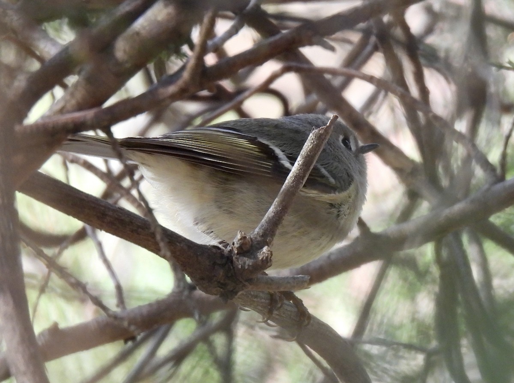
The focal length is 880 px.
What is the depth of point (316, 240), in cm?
24.8
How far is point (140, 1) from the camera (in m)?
0.26
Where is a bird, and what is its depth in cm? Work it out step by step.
Location: (248, 180)
Opposite edges: (63, 149), (364, 196)
Span in pixels = √((364 - 63)² + (196 - 149)²) = 305 px
Physical span ≈ 8.8 cm
Distance = focal length · physical span / span in pixels = 880 · 8.8 / 305 = 25.4 cm
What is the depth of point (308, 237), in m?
0.25
